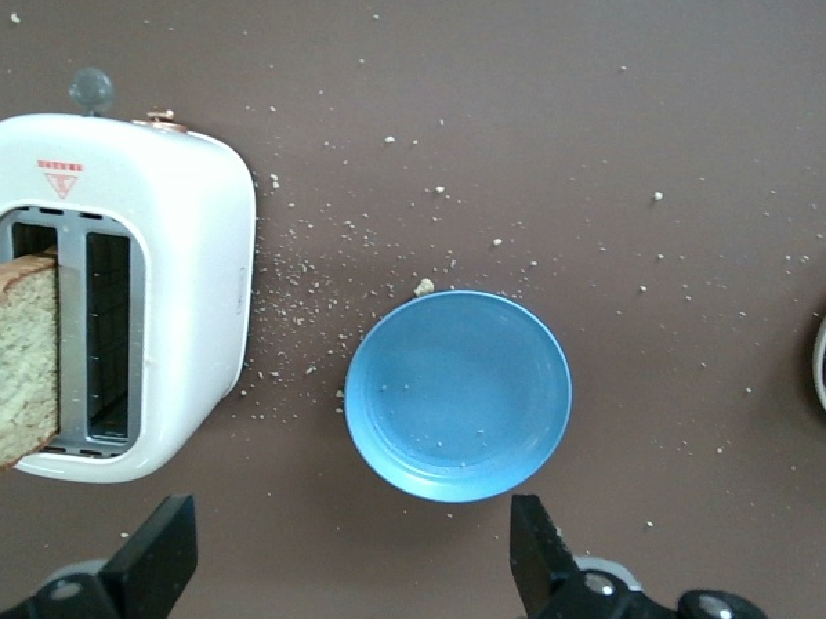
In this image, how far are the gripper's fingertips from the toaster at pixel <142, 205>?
roughly 21.2 cm
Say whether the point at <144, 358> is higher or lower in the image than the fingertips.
higher
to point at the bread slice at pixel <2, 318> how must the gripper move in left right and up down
18.5 cm to the left, then 4.6 cm up
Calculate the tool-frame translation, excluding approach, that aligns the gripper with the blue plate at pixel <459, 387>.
7.3 cm to the right, then 4.1 cm down
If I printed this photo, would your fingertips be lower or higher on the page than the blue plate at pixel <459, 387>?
lower
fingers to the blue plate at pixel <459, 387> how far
roughly 32.8 cm
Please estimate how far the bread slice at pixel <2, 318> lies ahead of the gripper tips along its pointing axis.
roughly 10.8 cm
